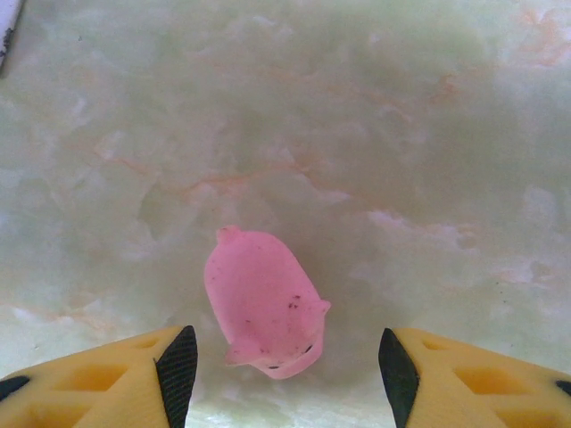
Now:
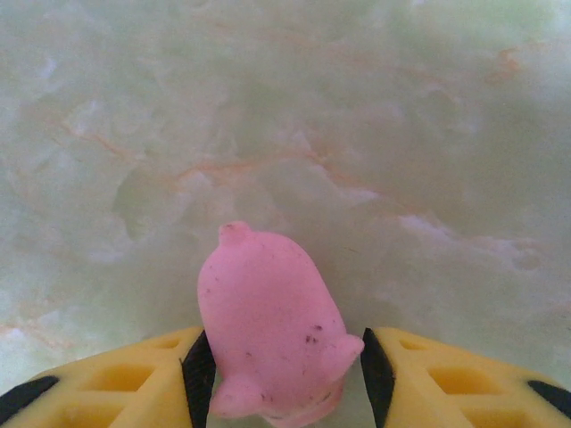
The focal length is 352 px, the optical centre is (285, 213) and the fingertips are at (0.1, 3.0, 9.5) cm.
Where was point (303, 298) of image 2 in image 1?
[285, 276]
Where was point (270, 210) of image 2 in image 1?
[265, 212]
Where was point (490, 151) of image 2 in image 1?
[435, 156]
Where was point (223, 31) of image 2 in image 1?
[220, 70]
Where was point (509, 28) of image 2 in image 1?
[447, 58]
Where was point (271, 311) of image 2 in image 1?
[262, 288]
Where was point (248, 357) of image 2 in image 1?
[247, 323]
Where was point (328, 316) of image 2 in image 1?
[304, 287]
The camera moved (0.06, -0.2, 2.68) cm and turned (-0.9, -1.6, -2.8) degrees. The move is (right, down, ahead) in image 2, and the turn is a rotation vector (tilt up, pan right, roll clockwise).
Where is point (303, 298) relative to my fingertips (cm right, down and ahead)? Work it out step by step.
In image 1: (285, 276)
Lens distortion: small
Corrected for the turn = (285, 276) rotated by (0.9, 1.6, 2.8) degrees = (292, 270)
Disparity in y = 270 - 298 = -28 px
Pixels from centre = 270 - 213 = 57 px
Depth = (focal length · move down - pixels from centre · move ahead) / disparity = (352 · (-0.2) - 57 · 2.68) / (-28) = (-70.4 - 152.76) / (-28) = -223.16 / (-28) = 8.0 cm
Right of the camera = (x - centre x) · depth / focal length = (303 - 285) · 8.0 / 352 = 0.4 cm
Down from the camera = (y - centre y) · depth / focal length = (298 - 213) · 8.0 / 352 = 1.9 cm
Offset = (right, down, depth) - fingertips = (0.4, 1.9, 8.0) - (0.1, 3.0, 9.5) = (0.3, -1.1, -1.5) cm
Between the fingers? maybe
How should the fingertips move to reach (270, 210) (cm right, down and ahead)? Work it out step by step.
In image 1: (265, 212)
Lens distortion: small
Corrected for the turn = (265, 212) rotated by (0.9, 1.6, 2.8) degrees = (275, 206)
Disparity in x = 275 - 270 = 5 px, too small to triangulate
Estimated depth ≈ 10.2 cm
Right of the camera = (x - centre x) · depth / focal length = (270 - 285) · 10.2 / 352 = -0.4 cm
Down from the camera = (y - centre y) · depth / focal length = (210 - 213) · 10.2 / 352 = -0.1 cm
Offset = (right, down, depth) - fingertips = (-0.4, -0.1, 10.2) - (0.1, 3.0, 9.5) = (-0.5, -3.1, 0.7) cm
Between the fingers? no
